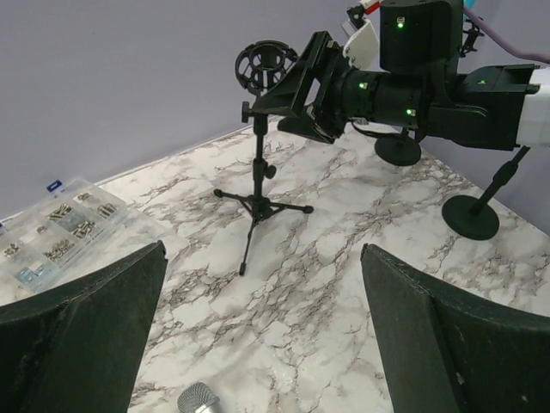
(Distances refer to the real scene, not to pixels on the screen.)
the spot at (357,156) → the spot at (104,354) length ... 75cm
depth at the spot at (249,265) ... 58cm
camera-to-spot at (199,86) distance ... 69cm
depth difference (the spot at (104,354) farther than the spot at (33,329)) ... 3cm
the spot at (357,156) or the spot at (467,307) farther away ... the spot at (357,156)
